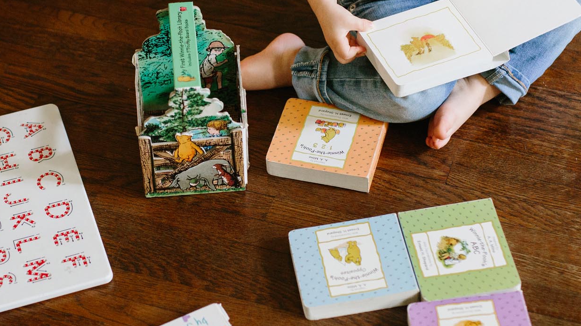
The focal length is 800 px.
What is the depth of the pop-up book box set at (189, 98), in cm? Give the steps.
Opposite edges: (181, 2), (197, 194)
True size ≈ 25.0 cm
Apparent size = √((197 − 181)² + (194 − 2)²) = 193 px
Distance = focal length × true size / apparent size = 800 × 25.0 / 193 = 103.6 cm
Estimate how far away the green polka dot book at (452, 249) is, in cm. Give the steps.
Opposite edges: (411, 259), (507, 243)
True size ≈ 11.7 cm
Apparent size = √((507 − 411)² + (259 − 243)²) = 97 px
Distance = focal length × true size / apparent size = 800 × 11.7 / 97 = 96.5 cm
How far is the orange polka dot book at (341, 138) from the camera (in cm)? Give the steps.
Opposite edges: (273, 134), (378, 160)
True size ≈ 14.6 cm
Apparent size = √((378 − 273)² + (160 − 134)²) = 108 px
Distance = focal length × true size / apparent size = 800 × 14.6 / 108 = 108.1 cm
